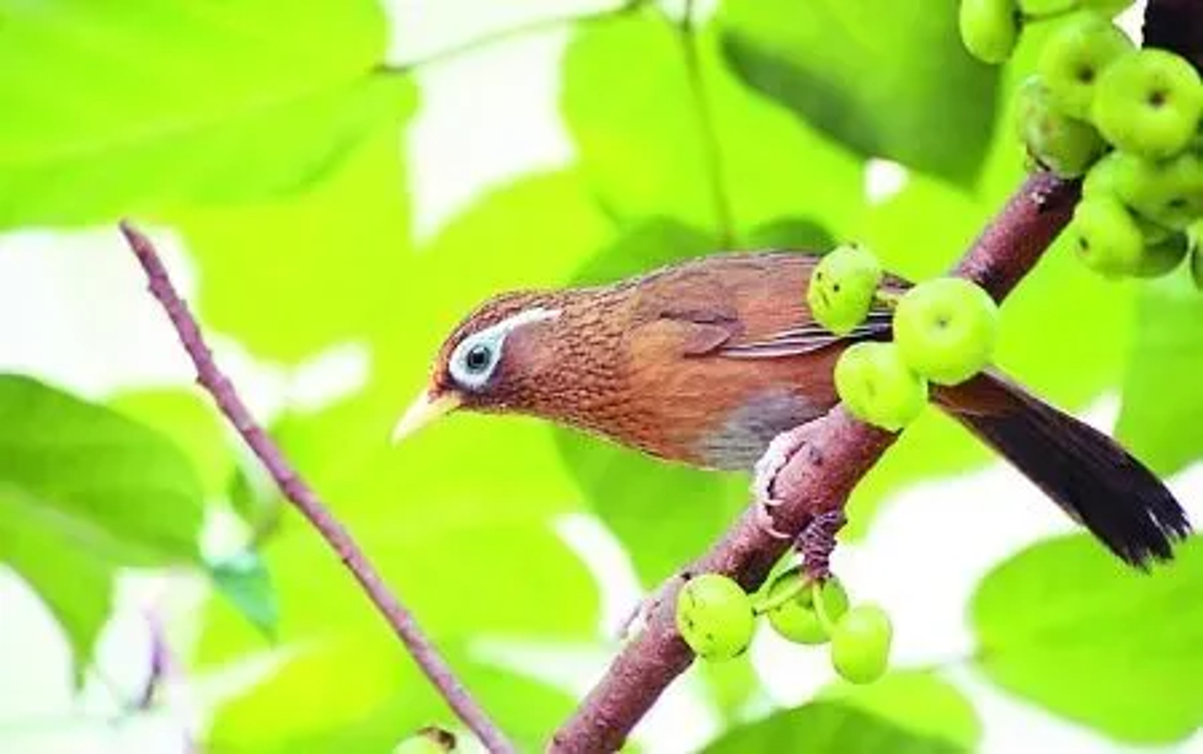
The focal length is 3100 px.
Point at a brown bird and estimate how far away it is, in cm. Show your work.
Position in the image: (752, 386)
Edge pixels: (463, 322), (1180, 509)
Size in the image = √((1180 − 463)² + (509 − 322)²) = 741 px
Real size ≈ 20.5 cm
Depth = focal length × real size ÷ size in the image = 3100 × 20.5 ÷ 741 = 85.8 cm
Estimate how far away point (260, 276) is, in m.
1.00
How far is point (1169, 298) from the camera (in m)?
0.88
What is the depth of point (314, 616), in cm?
102.8
